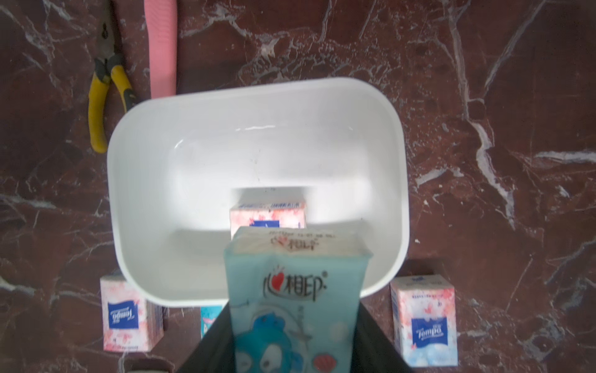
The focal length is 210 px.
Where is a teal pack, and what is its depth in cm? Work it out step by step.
Position in the image: (295, 272)
Edge pixels: (229, 300), (359, 300)
Apparent size = 359 - 229 = 130 px
True size ≈ 4.6 cm
Distance = focal length × true size / apparent size = 210 × 4.6 / 130 = 7.4 cm
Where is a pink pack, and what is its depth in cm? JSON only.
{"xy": [133, 317], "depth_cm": 22.1}
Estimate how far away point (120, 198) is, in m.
0.182
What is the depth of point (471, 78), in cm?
21.9
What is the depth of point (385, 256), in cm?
17.7
